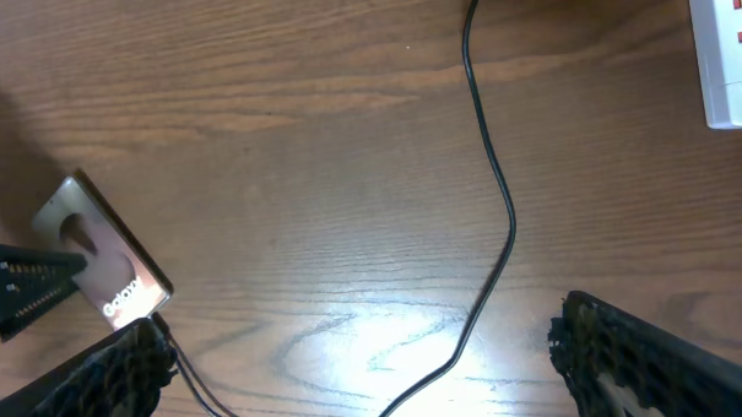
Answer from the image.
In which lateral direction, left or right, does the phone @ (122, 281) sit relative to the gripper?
left

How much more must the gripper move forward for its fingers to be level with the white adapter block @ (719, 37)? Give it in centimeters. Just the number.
21.2

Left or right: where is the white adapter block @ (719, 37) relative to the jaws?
right

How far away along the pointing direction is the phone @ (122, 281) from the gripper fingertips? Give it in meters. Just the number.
0.251

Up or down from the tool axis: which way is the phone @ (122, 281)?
down

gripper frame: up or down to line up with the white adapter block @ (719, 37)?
up

